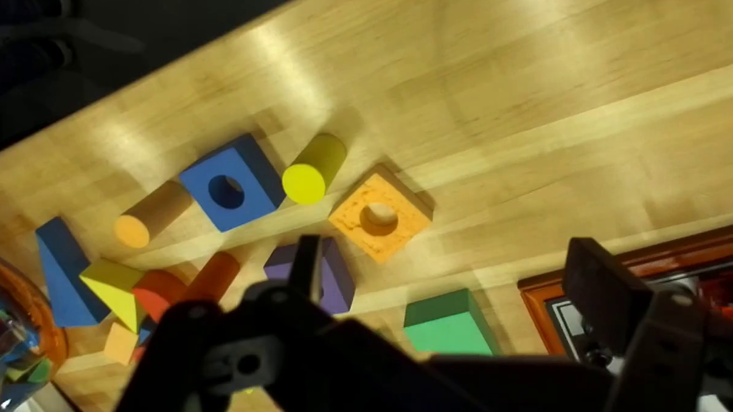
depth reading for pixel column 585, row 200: 40.8 centimeters
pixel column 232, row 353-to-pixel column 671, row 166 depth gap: 27.1 centimeters
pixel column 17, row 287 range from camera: 61.0 centimeters
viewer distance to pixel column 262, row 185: 42.5 centimeters
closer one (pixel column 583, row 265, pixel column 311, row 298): pixel column 311, row 298
